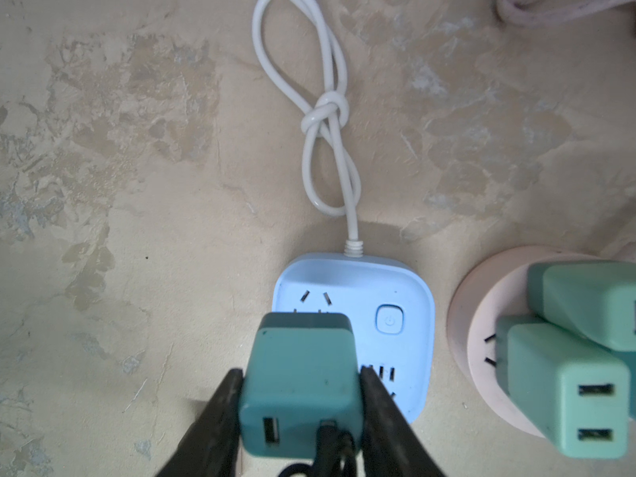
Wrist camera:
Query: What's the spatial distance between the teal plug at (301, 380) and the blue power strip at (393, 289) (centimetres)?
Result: 8.8 centimetres
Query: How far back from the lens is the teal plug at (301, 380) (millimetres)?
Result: 88 millimetres
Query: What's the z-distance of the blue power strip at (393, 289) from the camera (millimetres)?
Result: 160 millimetres
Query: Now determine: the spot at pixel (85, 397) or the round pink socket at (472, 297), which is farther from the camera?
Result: the spot at pixel (85, 397)
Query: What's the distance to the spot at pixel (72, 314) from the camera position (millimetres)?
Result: 212 millimetres
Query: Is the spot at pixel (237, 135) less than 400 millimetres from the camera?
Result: yes
